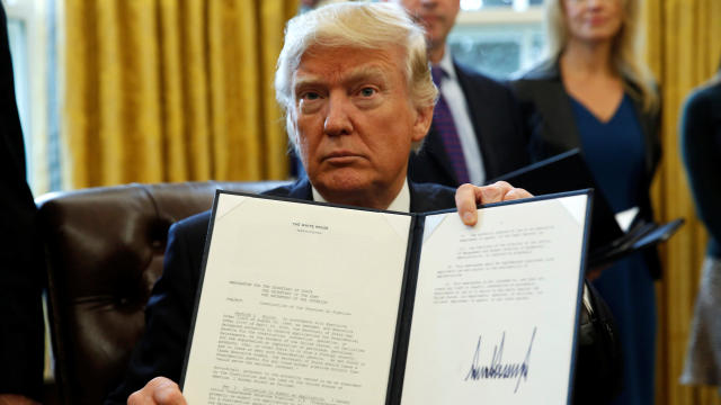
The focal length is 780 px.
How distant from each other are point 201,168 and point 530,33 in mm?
1790

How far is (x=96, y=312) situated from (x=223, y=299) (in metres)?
0.61

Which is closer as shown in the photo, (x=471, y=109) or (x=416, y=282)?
(x=416, y=282)

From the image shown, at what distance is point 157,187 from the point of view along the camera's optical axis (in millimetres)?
1858

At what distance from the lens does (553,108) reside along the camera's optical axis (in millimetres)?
2688

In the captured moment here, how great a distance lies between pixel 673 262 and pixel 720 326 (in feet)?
2.20

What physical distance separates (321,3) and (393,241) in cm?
186

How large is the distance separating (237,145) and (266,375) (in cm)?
202

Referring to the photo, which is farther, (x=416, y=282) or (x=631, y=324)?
(x=631, y=324)

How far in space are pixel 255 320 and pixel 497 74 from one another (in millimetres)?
2865

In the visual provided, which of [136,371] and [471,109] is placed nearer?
[136,371]

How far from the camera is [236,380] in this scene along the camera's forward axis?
1160 millimetres

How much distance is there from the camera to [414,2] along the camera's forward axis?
2.46 metres

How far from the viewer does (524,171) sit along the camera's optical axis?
6.47 ft

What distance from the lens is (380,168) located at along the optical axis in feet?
5.03

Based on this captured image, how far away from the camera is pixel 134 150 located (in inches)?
117

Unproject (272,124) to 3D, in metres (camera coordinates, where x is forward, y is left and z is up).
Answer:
(3.07, 0.35, 0.31)

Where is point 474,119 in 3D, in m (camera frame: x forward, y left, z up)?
(2.45, -0.36, 0.26)

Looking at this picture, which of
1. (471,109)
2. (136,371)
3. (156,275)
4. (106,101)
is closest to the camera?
(136,371)

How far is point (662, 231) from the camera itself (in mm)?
2252

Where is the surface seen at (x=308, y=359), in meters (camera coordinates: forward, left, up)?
(1.16, 0.08, -0.23)

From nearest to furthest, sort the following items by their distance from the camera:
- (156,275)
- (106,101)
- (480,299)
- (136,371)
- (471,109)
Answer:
1. (480,299)
2. (136,371)
3. (156,275)
4. (471,109)
5. (106,101)

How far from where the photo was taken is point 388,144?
5.07ft
